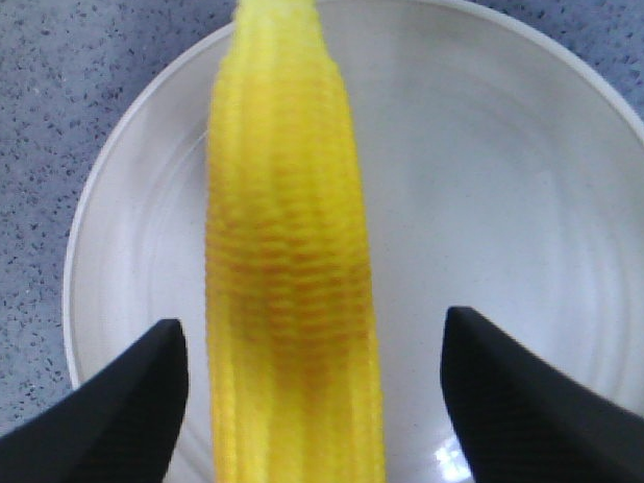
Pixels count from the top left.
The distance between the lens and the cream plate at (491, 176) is 17.3 cm.
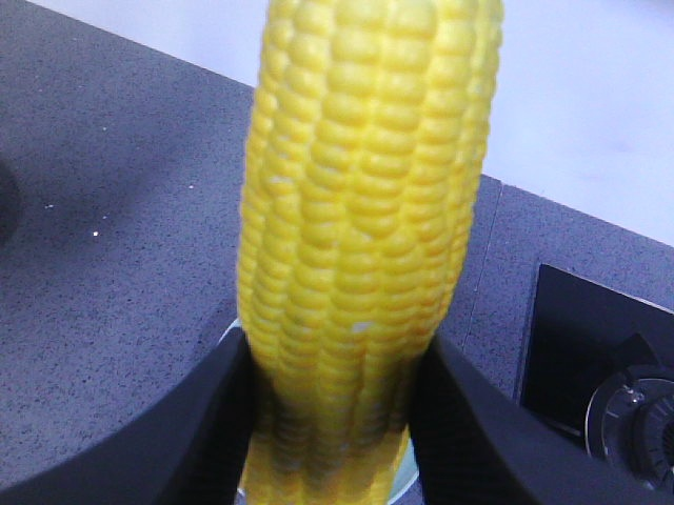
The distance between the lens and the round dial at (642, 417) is 41.1 cm.
